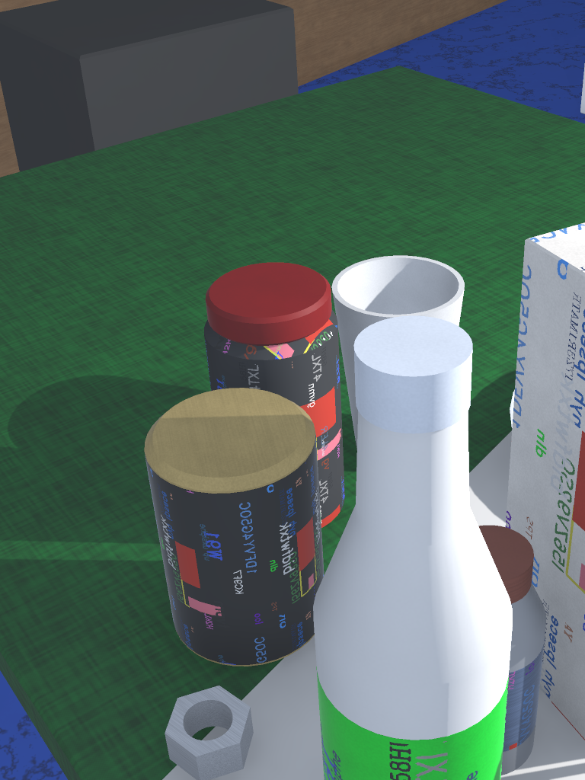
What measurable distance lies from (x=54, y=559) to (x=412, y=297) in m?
0.243

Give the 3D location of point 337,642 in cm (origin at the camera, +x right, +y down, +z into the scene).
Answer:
(1.3, 7.3, 30.1)

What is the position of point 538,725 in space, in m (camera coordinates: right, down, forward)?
(0.105, 0.143, 0.444)

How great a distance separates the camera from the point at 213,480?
1.383 ft

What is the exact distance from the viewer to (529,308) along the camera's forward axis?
0.383 metres

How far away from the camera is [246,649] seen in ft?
1.541

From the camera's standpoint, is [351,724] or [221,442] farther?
[221,442]

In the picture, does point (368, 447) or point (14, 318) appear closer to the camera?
point (368, 447)

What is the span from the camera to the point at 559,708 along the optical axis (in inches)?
17.63

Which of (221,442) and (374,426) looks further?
(221,442)

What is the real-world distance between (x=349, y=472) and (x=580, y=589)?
21.1 cm

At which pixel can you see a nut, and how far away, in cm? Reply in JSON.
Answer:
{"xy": [212, 751], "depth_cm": 42.3}

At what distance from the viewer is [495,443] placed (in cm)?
61.2

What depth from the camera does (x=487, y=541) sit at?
391 millimetres

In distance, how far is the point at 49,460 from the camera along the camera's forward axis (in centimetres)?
62.5

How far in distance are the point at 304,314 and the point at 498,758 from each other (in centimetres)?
22.2

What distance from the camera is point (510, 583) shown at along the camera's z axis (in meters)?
0.376

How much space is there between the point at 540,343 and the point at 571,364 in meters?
0.018
